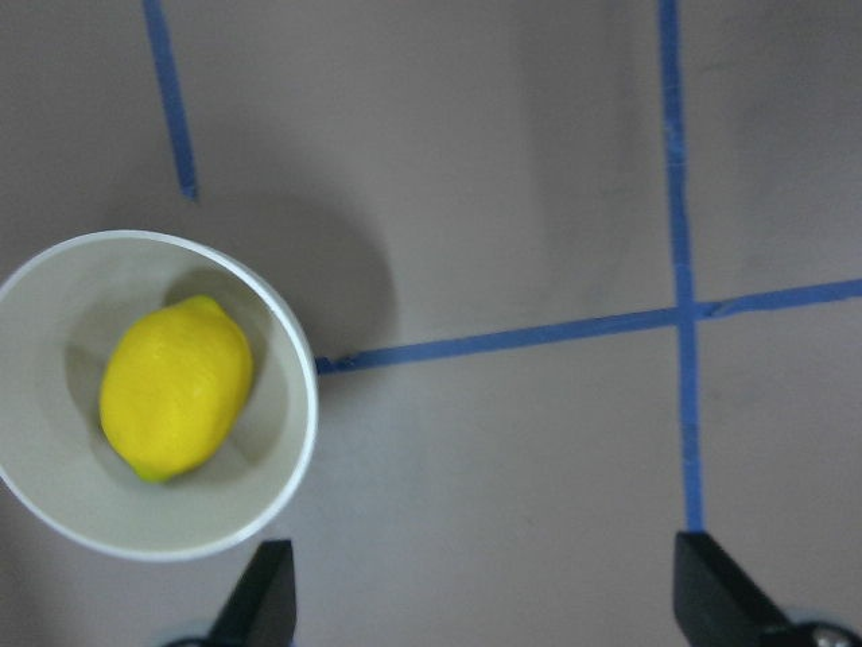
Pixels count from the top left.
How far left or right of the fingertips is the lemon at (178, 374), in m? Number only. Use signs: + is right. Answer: -0.124
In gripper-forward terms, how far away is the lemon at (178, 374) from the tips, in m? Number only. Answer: 0.117
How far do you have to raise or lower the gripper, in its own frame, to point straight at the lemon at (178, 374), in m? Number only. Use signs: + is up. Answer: 0.023
